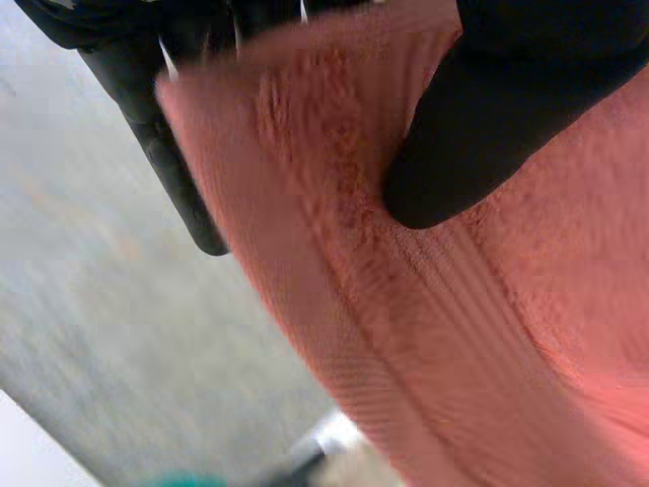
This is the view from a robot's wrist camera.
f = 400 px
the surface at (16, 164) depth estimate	604 millimetres
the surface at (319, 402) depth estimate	697 millimetres
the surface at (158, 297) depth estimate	644 millimetres
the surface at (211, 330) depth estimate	661 millimetres
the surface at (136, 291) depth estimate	637 millimetres
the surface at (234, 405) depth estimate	665 millimetres
